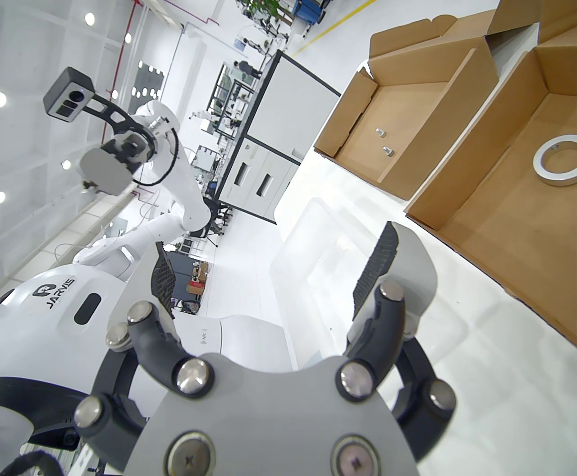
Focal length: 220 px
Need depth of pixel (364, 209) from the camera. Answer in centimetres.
Its depth is about 43.0 cm.
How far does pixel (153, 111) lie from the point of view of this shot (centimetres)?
It's roughly 40.2 cm from the lens.
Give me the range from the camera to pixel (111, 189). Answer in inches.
Around 10.9 in.
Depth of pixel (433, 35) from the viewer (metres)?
Roughly 0.475 m from the viewpoint.
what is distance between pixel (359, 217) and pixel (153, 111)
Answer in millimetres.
Approximately 445 mm.
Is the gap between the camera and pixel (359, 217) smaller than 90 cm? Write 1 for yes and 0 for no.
1
